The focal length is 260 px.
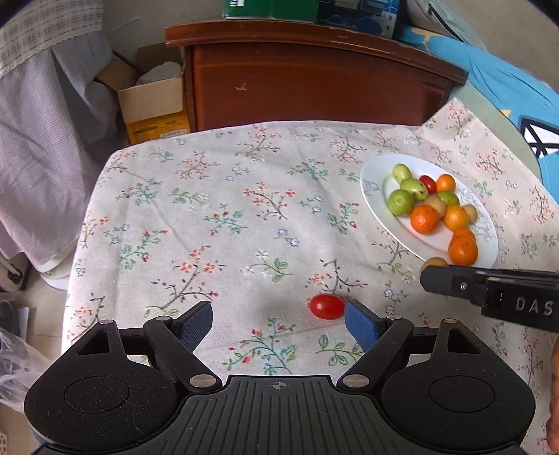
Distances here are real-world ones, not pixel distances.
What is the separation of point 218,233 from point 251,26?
247mm

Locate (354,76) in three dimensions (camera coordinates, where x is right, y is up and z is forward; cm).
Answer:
(10.9, 24.5, 31.9)

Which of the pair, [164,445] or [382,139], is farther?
[382,139]

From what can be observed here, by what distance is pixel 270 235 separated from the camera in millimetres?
241

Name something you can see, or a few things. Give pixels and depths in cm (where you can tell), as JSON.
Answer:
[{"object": "kiwi", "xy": [434, 262]}, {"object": "loose red cherry tomato", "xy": [327, 306], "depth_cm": 18.4}, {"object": "open cardboard box", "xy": [154, 104], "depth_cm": 38.8}, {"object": "blue cloth", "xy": [499, 83]}, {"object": "dark wooden cabinet", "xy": [314, 80], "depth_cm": 31.8}]

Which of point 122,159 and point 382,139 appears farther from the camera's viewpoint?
point 382,139

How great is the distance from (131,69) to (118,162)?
0.432 meters

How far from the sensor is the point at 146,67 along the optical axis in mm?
525

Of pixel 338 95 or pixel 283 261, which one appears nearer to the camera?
pixel 283 261

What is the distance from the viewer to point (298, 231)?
24.6cm

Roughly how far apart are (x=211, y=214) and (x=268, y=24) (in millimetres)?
237

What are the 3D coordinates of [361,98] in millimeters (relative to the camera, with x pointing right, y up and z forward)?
(128, 226, 353)

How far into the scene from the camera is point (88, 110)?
31.8 centimetres

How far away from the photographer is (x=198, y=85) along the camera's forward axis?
11.46 inches

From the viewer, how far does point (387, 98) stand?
0.359 meters

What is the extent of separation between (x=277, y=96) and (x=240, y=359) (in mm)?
330

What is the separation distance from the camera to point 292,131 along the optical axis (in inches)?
13.79

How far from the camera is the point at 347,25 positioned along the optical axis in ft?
1.362
